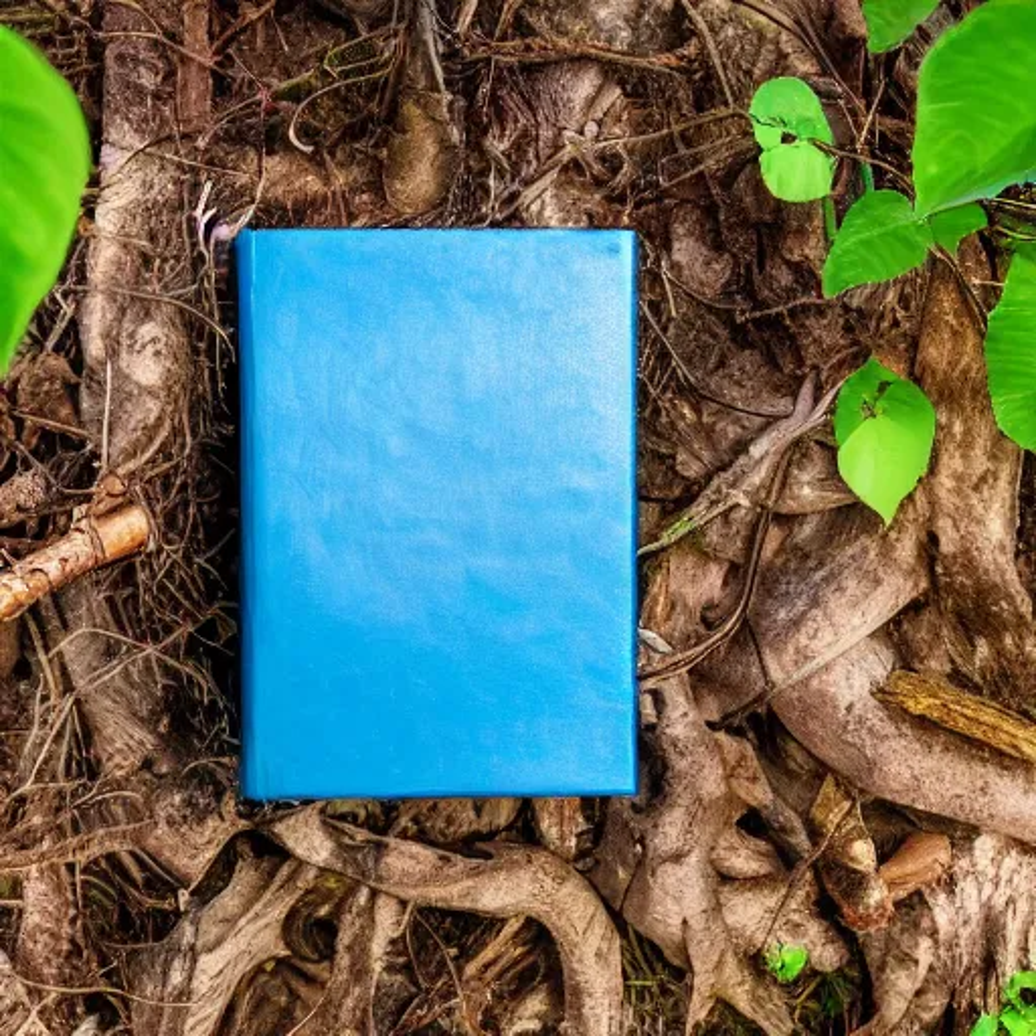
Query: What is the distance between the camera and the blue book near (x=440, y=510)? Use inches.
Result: around 29 in
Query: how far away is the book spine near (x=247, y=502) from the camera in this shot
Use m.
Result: around 0.74 m
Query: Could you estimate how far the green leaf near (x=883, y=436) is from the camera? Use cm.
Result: around 80 cm
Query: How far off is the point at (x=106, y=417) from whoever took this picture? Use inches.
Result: around 31 in
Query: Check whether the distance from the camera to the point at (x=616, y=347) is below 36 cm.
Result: no
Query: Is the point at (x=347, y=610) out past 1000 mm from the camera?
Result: no
